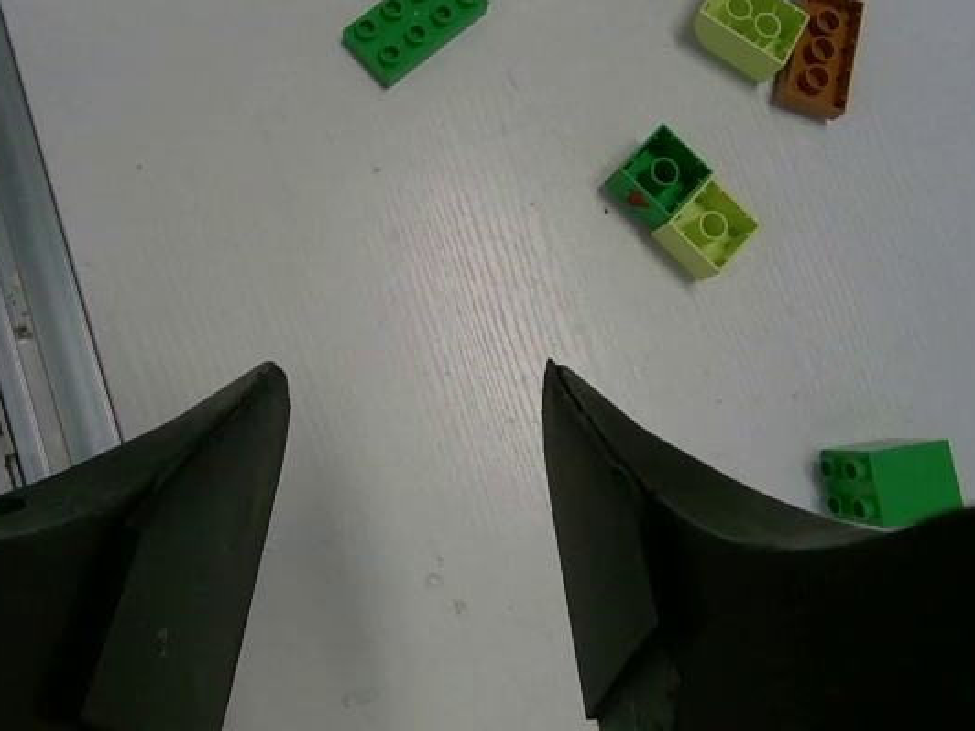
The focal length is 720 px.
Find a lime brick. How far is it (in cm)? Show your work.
Pixel: (746, 24)
Opposite edges: (706, 0), (792, 53)
Apparent size = √((792 - 706)² + (53 - 0)²) = 101 px
Physical size ≈ 4.8 cm
Depth = focal length × physical size / apparent size = 720 × 4.8 / 101 = 34.2 cm
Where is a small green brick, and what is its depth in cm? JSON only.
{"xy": [437, 2], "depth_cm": 33.3}
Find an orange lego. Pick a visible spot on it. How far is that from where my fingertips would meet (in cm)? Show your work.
Where the fingertips would meet: at (413, 381), depth ≈ 14.9 cm
Orange lego: at (816, 76), depth ≈ 35.5 cm
Ahead = object depth - fingertip depth = 35.5 - 14.9 = 20.6 cm
Right of the fingertips ≈ 19.2 cm
Down from the fingertips ≈ -12.9 cm
Straight-line distance = √(ahead² + right² + down²) = √(20.6² + 19.2² + (-12.9)²) = 31.0 cm
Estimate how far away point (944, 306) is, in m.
0.348
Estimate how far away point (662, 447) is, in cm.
10.0
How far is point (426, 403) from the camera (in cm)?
30.8
